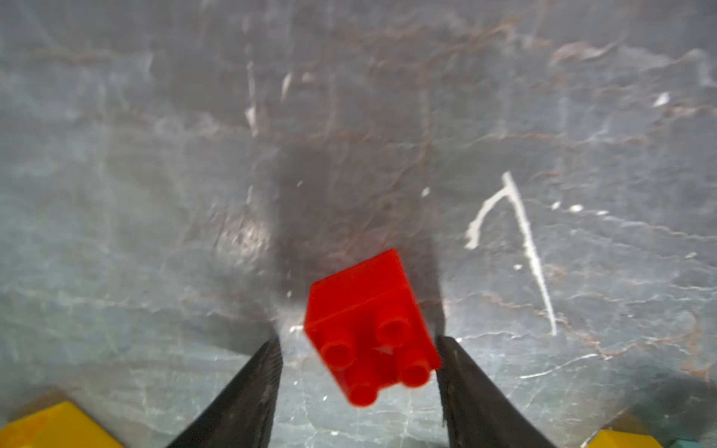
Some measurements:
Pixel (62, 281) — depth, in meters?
0.081 meters or so.

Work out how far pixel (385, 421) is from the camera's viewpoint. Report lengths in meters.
About 0.113 meters from the camera.

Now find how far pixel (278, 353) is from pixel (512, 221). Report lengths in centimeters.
9.4 centimeters or so.

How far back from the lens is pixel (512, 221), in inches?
About 3.2 inches.

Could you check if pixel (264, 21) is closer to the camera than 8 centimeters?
Yes

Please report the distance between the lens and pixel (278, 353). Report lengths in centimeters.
The camera is 9.4 centimeters from pixel (278, 353).

